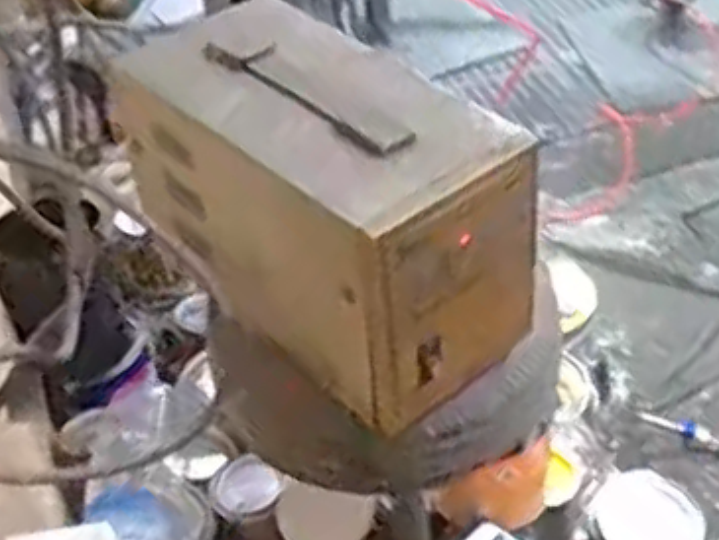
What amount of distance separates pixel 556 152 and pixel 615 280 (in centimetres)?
33.4

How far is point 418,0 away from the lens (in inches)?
102.09

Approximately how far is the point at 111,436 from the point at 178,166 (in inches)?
13.94

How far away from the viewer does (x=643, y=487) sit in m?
0.97

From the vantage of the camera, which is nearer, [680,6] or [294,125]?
[294,125]

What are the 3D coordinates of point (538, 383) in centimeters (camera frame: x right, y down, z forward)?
(11.6, 7.4, 74.0)

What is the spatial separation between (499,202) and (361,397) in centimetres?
13.6

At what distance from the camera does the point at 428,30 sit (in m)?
2.65

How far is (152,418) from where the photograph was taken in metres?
1.01

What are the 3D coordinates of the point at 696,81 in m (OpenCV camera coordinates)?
(0.700, -0.393, 2.347)

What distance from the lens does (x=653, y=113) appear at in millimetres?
2285

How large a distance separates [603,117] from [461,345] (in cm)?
169.6

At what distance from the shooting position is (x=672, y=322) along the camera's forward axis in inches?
75.11

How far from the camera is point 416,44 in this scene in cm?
265.9

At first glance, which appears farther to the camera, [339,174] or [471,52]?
[471,52]

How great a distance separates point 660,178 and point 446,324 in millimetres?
1632

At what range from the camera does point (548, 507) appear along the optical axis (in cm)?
97.6

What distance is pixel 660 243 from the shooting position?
2047mm

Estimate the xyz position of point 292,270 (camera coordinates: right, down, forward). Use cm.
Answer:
(-4.1, 0.1, 72.8)

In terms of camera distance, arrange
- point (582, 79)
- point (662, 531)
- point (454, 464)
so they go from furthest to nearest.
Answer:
1. point (582, 79)
2. point (662, 531)
3. point (454, 464)

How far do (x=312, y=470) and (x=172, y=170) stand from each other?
8.24 inches

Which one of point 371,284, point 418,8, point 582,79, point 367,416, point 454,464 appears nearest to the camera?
point 371,284

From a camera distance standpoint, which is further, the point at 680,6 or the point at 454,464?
the point at 680,6
